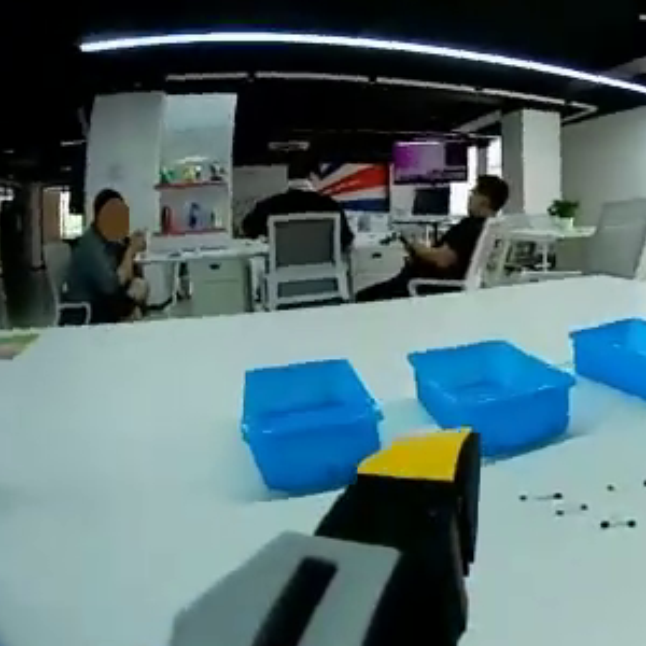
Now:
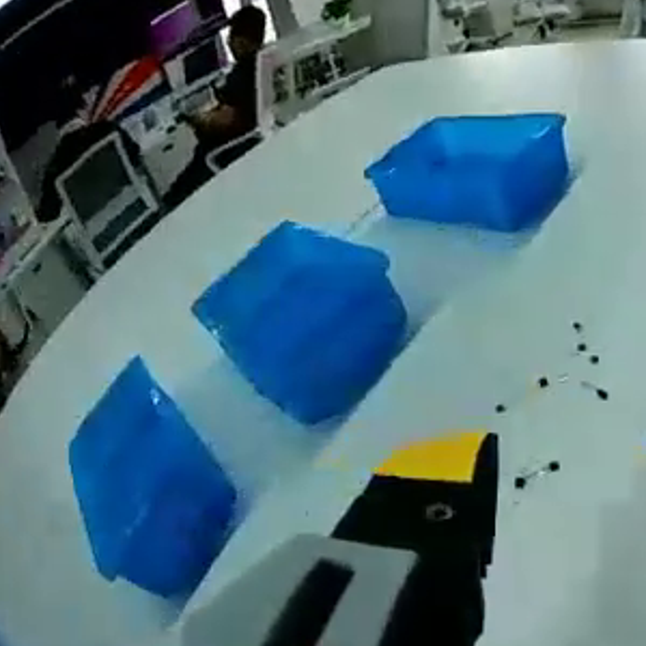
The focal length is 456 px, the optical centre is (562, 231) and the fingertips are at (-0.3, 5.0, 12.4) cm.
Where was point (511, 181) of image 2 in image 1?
out of view
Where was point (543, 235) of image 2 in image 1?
out of view
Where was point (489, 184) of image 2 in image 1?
out of view
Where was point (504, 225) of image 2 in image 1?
out of view
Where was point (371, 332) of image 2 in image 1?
[538, 424]
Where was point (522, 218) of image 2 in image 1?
out of view
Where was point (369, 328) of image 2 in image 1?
[538, 420]
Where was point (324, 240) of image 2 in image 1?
[528, 358]
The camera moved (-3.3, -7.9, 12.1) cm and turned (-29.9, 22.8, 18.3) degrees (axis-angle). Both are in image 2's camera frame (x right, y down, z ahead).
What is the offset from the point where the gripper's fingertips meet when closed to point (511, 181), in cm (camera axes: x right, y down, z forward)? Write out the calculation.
Match in image 1: out of view, so can't triangulate
Depth ~ 35.3 cm
Right of the camera = (x - centre x) * depth / focal length = (511 - 562) * 35.3 / 456 = -3.9 cm
Down from the camera = (y - centre y) * depth / focal length = (181 - 231) * 35.3 / 456 = -3.9 cm
Offset = (right, down, depth) - fingertips = (-3.9, -3.9, 35.3) - (-0.3, 5.0, 12.4) = (-3.6, -8.9, 22.9) cm
Would the fingertips close on that exact spot? no
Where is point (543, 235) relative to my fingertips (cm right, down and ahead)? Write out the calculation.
Match in image 1: out of view, so can't triangulate
Depth ~ 36.5 cm
Right of the camera = (x - centre x) * depth / focal length = (543 - 562) * 36.5 / 456 = -1.5 cm
Down from the camera = (y - centre y) * depth / focal length = (235 - 231) * 36.5 / 456 = 0.3 cm
Offset = (right, down, depth) - fingertips = (-1.5, 0.3, 36.5) - (-0.3, 5.0, 12.4) = (-1.2, -4.7, 24.1) cm
Would the fingertips close on that exact spot? no
